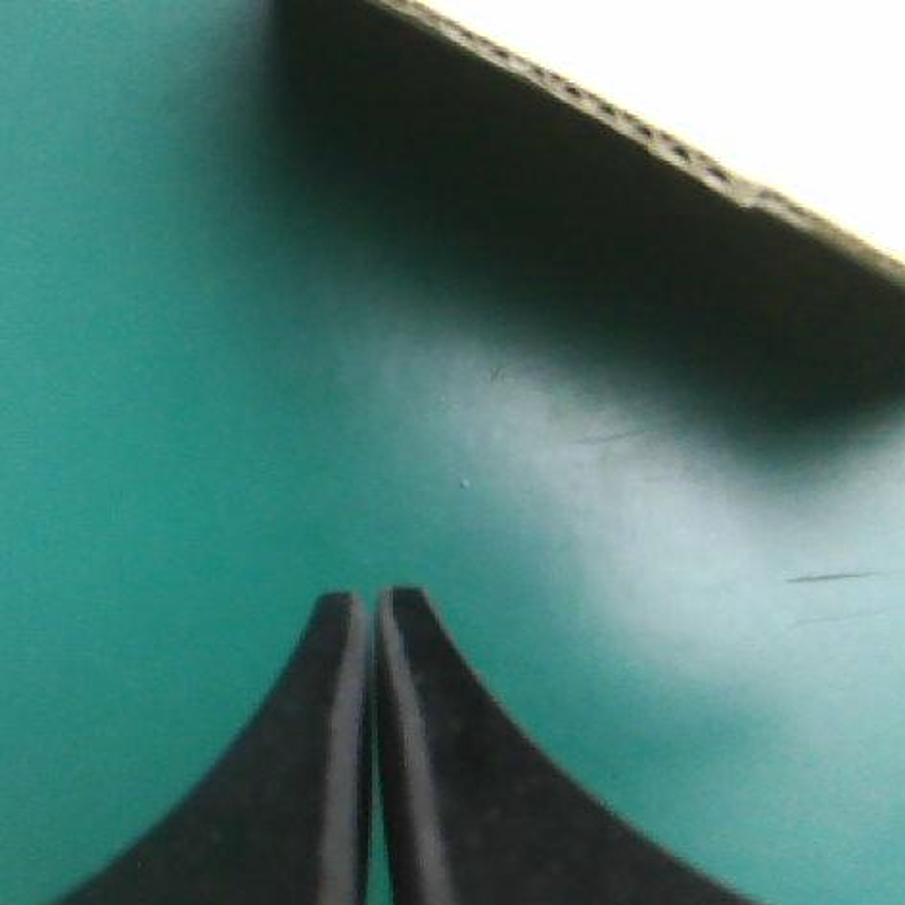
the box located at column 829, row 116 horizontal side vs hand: Right.
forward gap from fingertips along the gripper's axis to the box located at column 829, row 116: 3.2 inches.
